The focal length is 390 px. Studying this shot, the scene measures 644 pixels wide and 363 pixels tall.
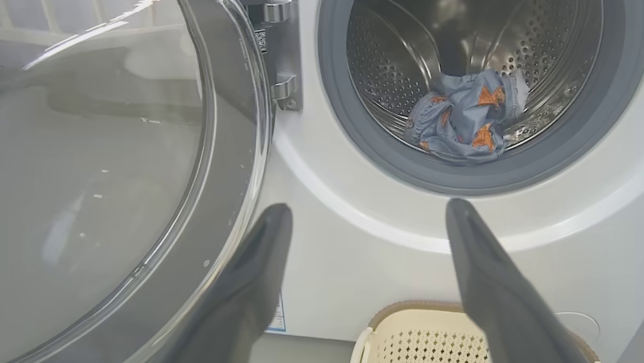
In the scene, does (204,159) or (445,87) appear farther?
(445,87)

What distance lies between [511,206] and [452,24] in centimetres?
39.1

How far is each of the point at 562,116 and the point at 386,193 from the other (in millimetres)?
231

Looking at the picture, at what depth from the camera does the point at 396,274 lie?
0.52 m

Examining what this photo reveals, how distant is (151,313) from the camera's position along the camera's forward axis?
0.31m

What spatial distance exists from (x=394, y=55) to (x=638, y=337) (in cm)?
67.4

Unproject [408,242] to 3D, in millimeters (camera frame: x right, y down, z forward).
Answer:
(113, 80, 491)

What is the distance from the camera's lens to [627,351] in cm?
57.7

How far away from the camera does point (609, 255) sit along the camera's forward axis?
436mm

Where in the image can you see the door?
(44, 183)

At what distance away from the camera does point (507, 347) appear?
2.50 inches

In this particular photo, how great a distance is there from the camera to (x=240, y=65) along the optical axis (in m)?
0.26

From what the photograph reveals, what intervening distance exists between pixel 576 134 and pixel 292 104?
0.32 metres

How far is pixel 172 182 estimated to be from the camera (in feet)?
1.06

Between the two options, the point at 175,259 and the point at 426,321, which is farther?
the point at 426,321

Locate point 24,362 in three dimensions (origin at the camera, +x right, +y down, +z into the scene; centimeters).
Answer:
(-17.5, 10.7, 25.0)

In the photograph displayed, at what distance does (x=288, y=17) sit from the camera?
1.256 ft

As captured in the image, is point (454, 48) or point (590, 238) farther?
point (454, 48)
